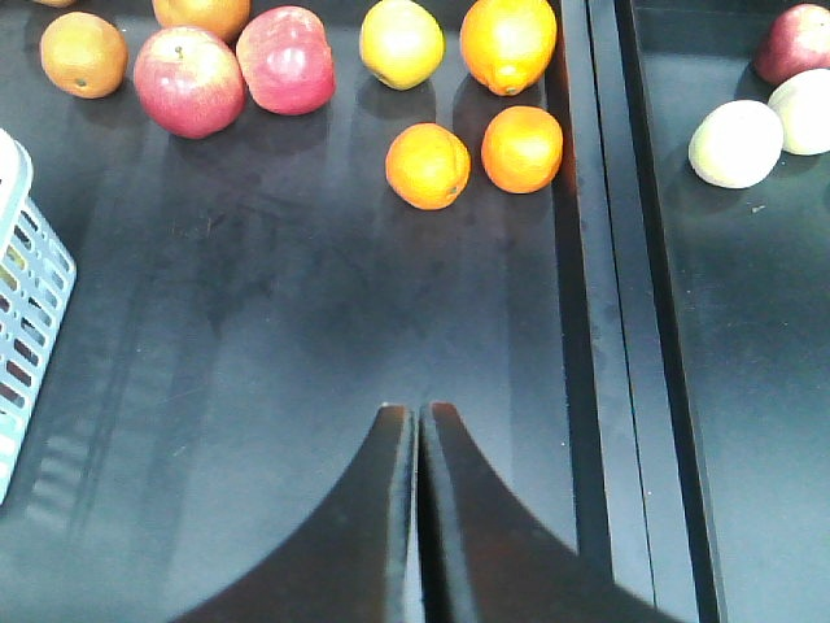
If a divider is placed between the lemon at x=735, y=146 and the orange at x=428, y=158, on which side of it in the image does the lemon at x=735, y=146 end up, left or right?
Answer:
Right.
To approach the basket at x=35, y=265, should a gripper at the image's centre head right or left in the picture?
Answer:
Left.
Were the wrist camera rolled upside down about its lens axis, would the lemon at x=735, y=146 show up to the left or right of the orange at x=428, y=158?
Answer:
Left.
